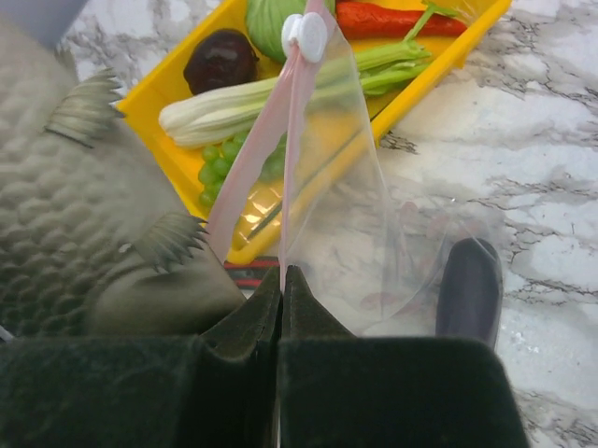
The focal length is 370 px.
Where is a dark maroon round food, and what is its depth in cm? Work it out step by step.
Position in the image: (222, 61)
Edges: (185, 67), (253, 51)
Apparent size = sqrt((253 - 185)^2 + (67 - 51)^2) = 70 px
Real size: about 7.7 cm
Depth = focal length * real size / apparent size = 370 * 7.7 / 70 = 40.7 cm
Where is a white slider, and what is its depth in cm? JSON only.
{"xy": [306, 32], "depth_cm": 12.6}
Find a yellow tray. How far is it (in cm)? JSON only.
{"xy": [163, 88], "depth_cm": 42.2}
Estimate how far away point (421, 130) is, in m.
0.392
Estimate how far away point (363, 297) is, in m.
0.365
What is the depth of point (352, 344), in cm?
3.4
